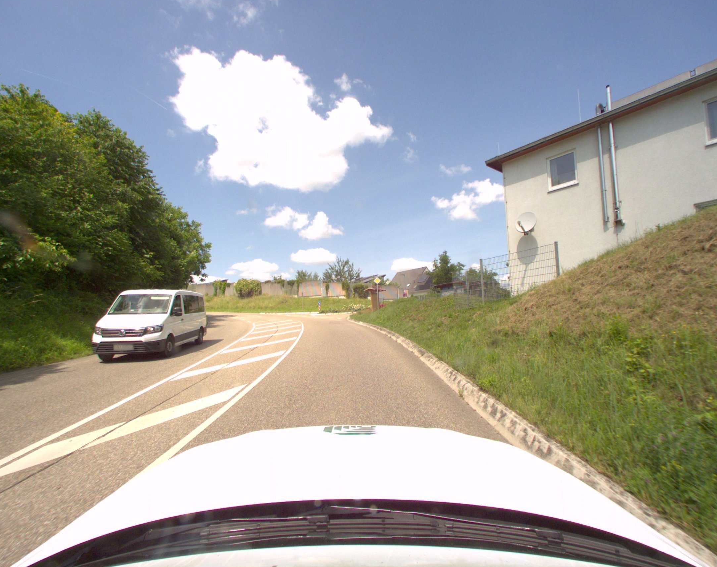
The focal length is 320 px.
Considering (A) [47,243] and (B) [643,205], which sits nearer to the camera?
(B) [643,205]

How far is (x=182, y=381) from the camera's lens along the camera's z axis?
264 inches

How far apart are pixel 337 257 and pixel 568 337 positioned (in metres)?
63.7

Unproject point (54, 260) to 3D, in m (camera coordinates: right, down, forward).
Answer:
(-10.98, -0.80, 11.22)

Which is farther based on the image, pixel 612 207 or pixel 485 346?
pixel 612 207

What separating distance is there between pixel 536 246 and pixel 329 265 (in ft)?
187

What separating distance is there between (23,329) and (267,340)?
847 centimetres

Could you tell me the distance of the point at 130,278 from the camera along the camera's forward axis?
1738cm

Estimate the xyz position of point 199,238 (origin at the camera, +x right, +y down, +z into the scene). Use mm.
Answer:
(-21768, -6014, 43457)

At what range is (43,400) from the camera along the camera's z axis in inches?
215

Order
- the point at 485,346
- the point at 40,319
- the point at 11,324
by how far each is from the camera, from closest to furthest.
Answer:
1. the point at 485,346
2. the point at 11,324
3. the point at 40,319

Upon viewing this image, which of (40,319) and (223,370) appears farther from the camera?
(40,319)

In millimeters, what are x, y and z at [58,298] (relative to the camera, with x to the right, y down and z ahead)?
(-12736, 635, 13093)

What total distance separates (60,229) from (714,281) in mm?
18960

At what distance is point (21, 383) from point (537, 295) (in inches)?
489

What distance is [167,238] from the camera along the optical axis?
29.0 metres

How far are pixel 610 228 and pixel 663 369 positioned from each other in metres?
9.28

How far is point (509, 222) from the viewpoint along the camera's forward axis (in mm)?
13139

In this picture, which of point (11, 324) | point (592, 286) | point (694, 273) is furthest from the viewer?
point (11, 324)

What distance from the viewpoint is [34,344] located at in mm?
9937

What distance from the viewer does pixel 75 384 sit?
22.1 ft

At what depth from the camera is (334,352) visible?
10.8 m

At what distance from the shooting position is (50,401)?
5.44 m
